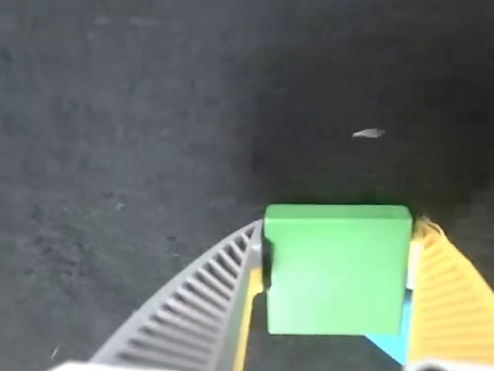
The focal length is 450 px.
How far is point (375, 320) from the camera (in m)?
0.120
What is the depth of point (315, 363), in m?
0.154
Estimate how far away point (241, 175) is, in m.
0.116
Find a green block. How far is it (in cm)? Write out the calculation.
Pixel: (337, 271)
Edge pixels: (271, 269), (406, 269)
Size in pixels = 406 - 271 = 135 px
Actual size ≈ 3.4 cm
Distance from the camera = focal length × actual size / size in pixels = 450 × 3.4 / 135 = 11.3 cm
